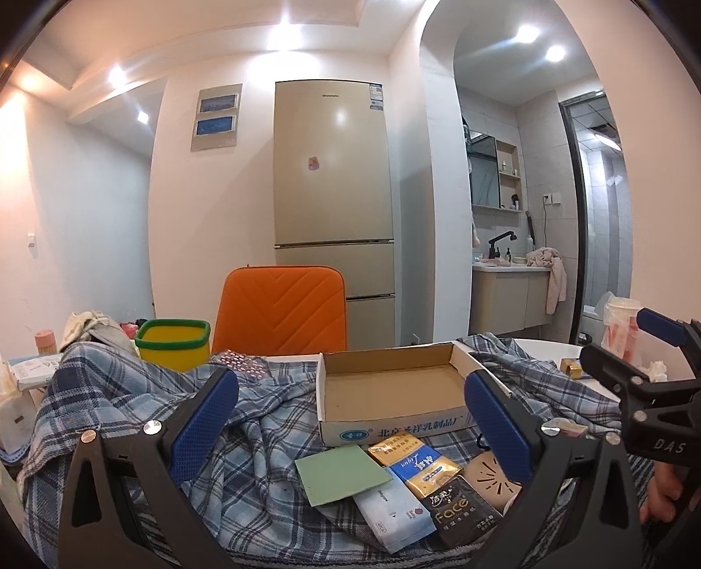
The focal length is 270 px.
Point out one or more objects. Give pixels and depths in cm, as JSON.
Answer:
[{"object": "rumpled plaid shirt", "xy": [133, 390], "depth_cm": 15.3}, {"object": "black tissue pack", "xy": [465, 510], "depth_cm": 14.1}, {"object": "gold-and-blue sachet", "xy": [416, 464], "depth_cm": 21.3}, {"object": "white packet", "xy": [392, 517], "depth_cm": 14.2}, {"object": "empty cardboard box", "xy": [390, 390], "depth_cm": 38.5}]

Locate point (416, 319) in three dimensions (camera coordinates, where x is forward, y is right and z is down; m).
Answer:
(1.579, 0.403, 0.164)

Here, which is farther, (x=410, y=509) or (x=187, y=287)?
(x=187, y=287)

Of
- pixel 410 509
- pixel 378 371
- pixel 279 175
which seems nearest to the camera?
pixel 410 509

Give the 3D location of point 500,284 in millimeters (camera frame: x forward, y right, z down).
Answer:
(1386, 876, -47)

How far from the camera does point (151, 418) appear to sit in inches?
5.49

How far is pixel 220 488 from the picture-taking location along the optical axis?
175mm

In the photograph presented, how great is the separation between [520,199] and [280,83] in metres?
1.939

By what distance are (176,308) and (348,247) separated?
1208 millimetres

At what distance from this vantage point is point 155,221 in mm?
1371

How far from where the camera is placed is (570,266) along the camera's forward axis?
149.1cm

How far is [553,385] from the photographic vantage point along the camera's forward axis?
29.1cm

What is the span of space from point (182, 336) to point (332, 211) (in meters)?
0.828

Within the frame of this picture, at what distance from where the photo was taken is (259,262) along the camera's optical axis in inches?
60.93

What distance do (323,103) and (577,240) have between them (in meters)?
1.876

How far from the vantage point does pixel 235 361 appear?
43.1 centimetres

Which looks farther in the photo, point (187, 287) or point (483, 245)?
point (483, 245)

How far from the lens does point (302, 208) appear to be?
1073mm
